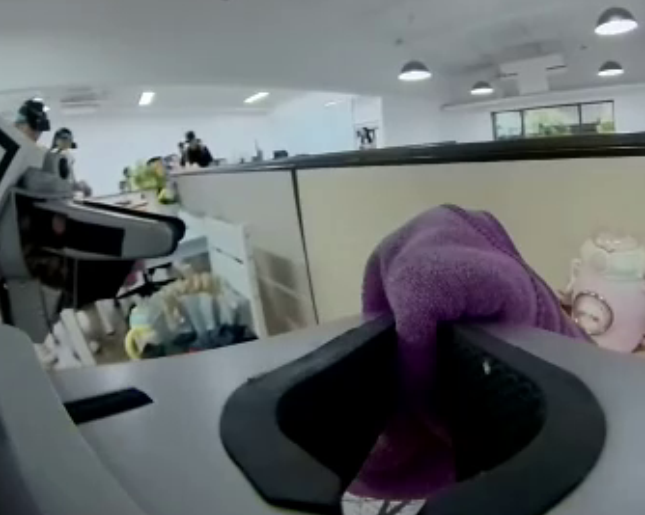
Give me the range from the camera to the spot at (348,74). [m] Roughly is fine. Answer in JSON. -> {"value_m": 4.35}
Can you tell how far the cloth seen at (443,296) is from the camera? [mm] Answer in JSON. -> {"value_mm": 92}
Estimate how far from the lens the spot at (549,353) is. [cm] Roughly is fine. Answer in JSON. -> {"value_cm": 7}
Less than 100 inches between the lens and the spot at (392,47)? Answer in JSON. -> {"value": false}
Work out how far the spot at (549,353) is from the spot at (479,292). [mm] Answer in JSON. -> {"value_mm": 30}
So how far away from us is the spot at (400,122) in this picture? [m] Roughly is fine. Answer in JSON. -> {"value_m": 5.18}
